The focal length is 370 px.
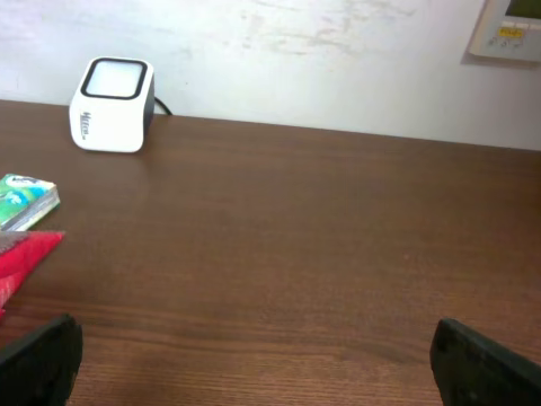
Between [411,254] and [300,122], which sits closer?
[411,254]

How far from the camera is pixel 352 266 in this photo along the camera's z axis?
13.68 inches

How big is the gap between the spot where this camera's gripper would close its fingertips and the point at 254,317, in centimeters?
19.7

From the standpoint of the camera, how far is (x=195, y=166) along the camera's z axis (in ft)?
1.524

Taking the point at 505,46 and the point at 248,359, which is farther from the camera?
the point at 505,46

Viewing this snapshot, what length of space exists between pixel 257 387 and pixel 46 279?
188mm

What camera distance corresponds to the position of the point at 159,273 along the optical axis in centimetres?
30.8

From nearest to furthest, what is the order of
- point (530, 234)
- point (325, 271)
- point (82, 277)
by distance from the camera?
point (82, 277), point (325, 271), point (530, 234)

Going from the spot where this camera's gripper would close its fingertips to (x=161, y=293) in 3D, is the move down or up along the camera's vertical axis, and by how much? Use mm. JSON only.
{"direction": "down", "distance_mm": 38}

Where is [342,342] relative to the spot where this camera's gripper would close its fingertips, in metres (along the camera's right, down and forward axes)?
(0.058, 0.070, 0.181)

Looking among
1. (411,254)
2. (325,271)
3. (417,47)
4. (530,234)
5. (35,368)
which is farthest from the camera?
(417,47)

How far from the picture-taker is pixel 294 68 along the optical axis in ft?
1.868

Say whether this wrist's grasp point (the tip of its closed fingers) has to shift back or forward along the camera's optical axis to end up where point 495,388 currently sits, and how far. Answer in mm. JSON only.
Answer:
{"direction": "back", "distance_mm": 22}

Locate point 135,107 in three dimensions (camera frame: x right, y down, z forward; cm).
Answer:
(-16.9, -11.9, 44.9)

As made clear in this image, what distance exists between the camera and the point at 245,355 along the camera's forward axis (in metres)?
0.255

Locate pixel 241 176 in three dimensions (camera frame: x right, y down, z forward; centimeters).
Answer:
(-3.7, -3.3, 46.0)

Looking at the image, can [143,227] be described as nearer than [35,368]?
No

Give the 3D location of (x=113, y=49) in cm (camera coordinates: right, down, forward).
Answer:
(-23.8, -23.2, 53.9)

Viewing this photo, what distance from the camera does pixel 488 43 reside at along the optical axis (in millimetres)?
560

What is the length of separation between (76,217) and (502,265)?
0.431 m

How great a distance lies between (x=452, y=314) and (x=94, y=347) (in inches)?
11.14

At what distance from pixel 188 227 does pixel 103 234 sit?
0.081 m

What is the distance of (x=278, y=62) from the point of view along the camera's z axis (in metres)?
0.564

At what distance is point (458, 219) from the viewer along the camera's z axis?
0.441 meters

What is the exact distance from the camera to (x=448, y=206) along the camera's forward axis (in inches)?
18.13

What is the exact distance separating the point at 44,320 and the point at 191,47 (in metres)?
0.433

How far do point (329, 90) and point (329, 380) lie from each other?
0.460m
